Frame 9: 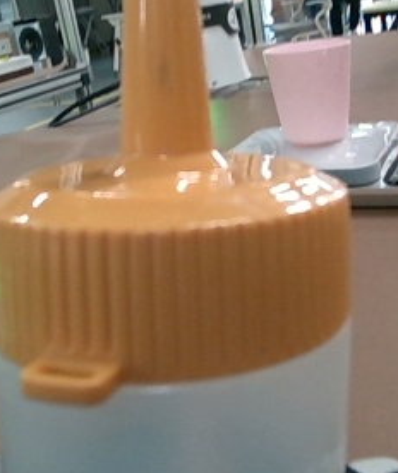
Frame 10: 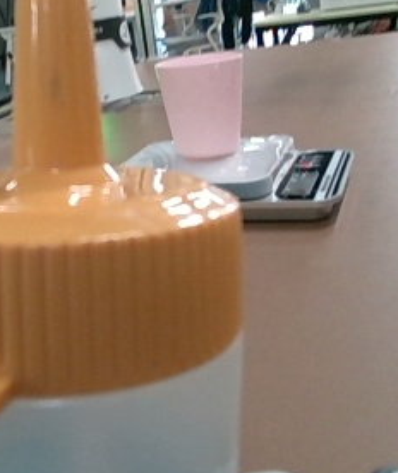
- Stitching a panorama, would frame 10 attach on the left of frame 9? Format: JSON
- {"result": "no"}
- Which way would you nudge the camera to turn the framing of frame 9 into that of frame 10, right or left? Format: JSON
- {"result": "right"}
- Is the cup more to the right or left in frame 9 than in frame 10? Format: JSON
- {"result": "right"}
